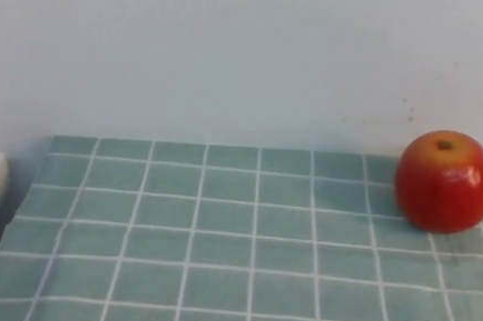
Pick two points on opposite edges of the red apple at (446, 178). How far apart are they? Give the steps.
Physical span ≈ 7.9 cm
Edges: (446, 131), (446, 233)
Span in the image = 233 − 131 = 102 px
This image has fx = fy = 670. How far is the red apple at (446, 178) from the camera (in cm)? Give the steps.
Distance from the camera = focal length × physical span ÷ span in the image = 670 × 7.9 ÷ 102 = 51.9 cm
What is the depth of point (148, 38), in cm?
54.7
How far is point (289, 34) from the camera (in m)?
0.550
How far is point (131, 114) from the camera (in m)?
0.586
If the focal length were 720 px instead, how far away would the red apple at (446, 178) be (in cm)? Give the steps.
Distance from the camera = focal length × physical span ÷ span in the image = 720 × 7.9 ÷ 102 = 55.8 cm
